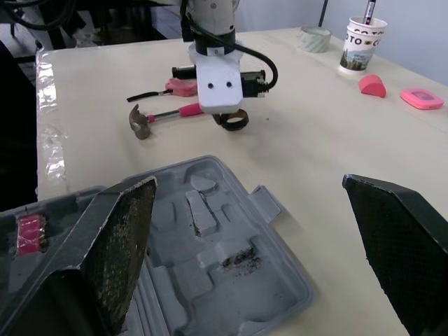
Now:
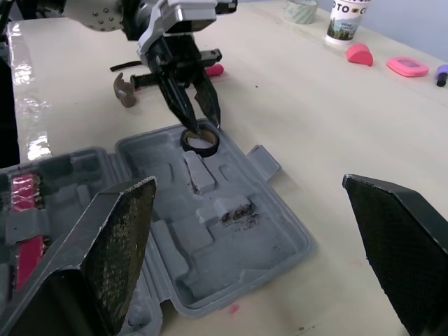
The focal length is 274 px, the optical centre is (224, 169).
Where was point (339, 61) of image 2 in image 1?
[351, 93]
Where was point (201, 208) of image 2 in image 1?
[202, 252]
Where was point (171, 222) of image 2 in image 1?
[172, 267]
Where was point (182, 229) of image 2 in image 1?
[182, 274]
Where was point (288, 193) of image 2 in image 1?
[292, 236]
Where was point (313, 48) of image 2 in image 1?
[325, 78]
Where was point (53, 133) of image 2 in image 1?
[70, 164]
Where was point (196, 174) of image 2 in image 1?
[198, 216]
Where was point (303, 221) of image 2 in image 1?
[305, 268]
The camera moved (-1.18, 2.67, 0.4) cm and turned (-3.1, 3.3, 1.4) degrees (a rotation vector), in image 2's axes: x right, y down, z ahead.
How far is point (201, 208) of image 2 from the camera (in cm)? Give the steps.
Same point in image 1: (202, 252)
Lens distortion: small
Corrected for the turn = (202, 252) rotated by (3.1, -3.3, -1.4) degrees = (188, 237)
Parallax in y = 237 - 208 = 29 px
Pixels from centre = 237 - 169 = 68 px
Depth = (focal length × move down - pixels from centre × move ahead) / parallax = (274 × 2.67 - 68 × 0.4) / 29 = (731.58 - 27.2) / 29 = 704.38 / 29 = 24.3 cm
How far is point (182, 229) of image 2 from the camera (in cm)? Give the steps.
Same point in image 1: (182, 274)
Lens distortion: small
Corrected for the turn = (182, 274) rotated by (3.1, -3.3, -1.4) degrees = (169, 259)
Parallax in y = 259 - 229 = 30 px
Pixels from centre = 259 - 169 = 90 px
Depth = (focal length × move down - pixels from centre × move ahead) / parallax = (274 × 2.67 - 90 × 0.4) / 30 = (731.58 - 36) / 30 = 695.58 / 30 = 23.2 cm
